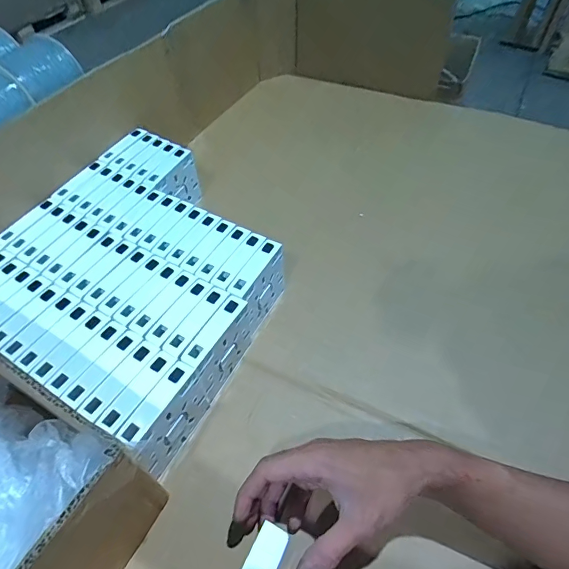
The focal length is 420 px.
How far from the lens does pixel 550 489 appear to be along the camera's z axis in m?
0.316

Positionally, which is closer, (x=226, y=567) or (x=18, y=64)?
(x=226, y=567)

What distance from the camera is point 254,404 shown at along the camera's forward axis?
0.438 meters

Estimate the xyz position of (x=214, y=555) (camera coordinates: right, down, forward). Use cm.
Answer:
(-6.0, 23.3, 35.8)

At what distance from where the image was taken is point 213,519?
377mm

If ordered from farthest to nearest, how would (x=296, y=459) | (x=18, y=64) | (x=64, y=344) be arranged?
(x=18, y=64)
(x=64, y=344)
(x=296, y=459)

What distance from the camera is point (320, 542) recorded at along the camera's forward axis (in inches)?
11.81

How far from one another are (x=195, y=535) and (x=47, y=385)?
18.6 cm

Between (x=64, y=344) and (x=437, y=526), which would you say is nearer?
(x=437, y=526)

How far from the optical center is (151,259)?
45.7cm

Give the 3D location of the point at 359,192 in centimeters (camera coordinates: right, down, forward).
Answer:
(14.4, -17.8, 80.5)

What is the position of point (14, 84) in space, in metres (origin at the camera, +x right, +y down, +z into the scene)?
(-1.199, -0.887, 1.849)

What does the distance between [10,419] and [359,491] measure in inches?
13.42

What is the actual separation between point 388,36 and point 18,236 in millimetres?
703

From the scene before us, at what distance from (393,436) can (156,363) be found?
0.814ft

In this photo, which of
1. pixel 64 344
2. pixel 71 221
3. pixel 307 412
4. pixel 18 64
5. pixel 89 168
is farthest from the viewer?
pixel 18 64

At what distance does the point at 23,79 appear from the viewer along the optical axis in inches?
73.48

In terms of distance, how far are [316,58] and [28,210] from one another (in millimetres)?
678

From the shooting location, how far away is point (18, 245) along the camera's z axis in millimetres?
475

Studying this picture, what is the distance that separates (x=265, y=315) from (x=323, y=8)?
0.598 m

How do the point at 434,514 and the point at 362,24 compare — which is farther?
the point at 362,24

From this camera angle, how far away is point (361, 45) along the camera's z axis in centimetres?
82.0

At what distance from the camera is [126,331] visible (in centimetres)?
40.1
